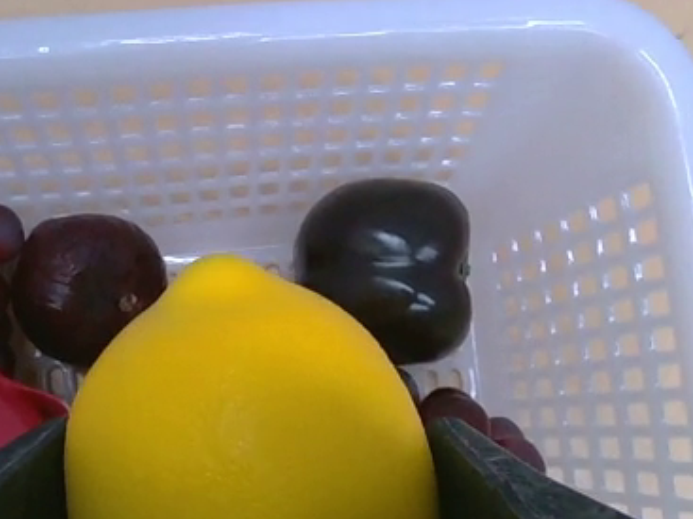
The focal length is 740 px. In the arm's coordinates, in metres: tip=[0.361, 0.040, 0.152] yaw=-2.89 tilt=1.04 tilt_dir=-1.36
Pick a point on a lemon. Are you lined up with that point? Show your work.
Lemon: pixel (252, 472)
Where the gripper would land if it went straight down: (255, 432)
Gap right in the picture ≈ -0.002 m
Gap up in the picture ≈ -0.008 m
Picture right, in the arm's axes = (cos(yaw), sin(yaw)) = (cos(-2.89), sin(-2.89)) = (-0.969, -0.249)
Picture up, in the arm's axes = (-sin(yaw), cos(yaw)) = (0.249, -0.969)
Move = gap right × picture right + gap up × picture up = -0.002 × (-0.969, -0.249) + (-0.008) × (0.249, -0.969) = (0.000, 0.008) m
Target = tip + move = (0.361, 0.040) + (0.000, 0.008) = (0.361, 0.048) m
Length of the move = √(0.000² + 0.008²) = 0.008 m
Lined up (within 0.02 m)? 0.008 < 0.02, so yes
